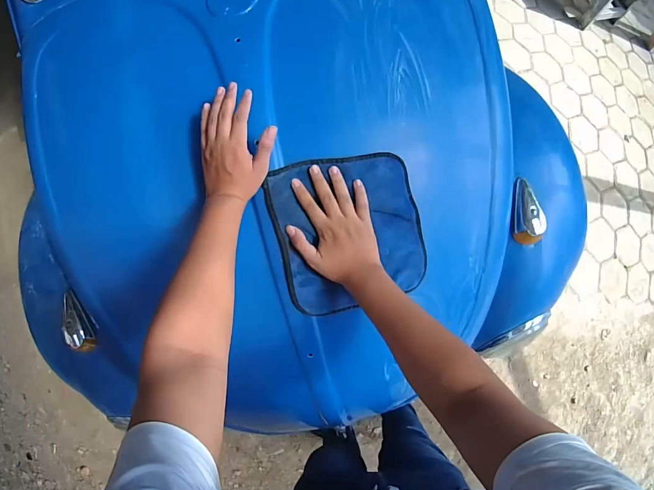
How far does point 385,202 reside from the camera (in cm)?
59.0

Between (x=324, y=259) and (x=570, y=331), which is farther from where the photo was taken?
(x=570, y=331)

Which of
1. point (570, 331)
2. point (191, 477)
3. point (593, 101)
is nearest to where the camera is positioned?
point (191, 477)

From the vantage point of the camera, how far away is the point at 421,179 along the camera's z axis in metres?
0.61

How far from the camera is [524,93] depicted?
2.790ft

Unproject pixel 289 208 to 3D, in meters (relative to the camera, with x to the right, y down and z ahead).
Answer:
(-0.057, -0.055, 0.576)

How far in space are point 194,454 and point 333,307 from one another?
1.262 feet

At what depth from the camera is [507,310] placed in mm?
858

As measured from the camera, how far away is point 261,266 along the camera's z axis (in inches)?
23.91

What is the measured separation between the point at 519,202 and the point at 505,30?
142.6 centimetres

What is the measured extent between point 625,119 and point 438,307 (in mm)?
1875

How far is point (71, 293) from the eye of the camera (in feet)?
2.24

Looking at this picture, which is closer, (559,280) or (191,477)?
(191,477)

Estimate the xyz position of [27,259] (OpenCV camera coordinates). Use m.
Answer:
(-0.724, 0.053, 0.723)

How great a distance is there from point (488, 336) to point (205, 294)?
0.74m

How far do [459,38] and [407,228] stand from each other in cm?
38.0

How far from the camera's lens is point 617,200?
59.26 inches

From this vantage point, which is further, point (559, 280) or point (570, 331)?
point (570, 331)

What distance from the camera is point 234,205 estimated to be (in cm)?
51.3

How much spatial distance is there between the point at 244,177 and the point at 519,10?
2.01 m

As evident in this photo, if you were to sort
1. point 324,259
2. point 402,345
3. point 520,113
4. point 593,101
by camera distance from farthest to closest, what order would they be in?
1. point 593,101
2. point 520,113
3. point 324,259
4. point 402,345

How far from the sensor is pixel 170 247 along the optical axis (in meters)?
0.58

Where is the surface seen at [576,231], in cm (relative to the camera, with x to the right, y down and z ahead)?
(63.3, -2.1, 82.9)
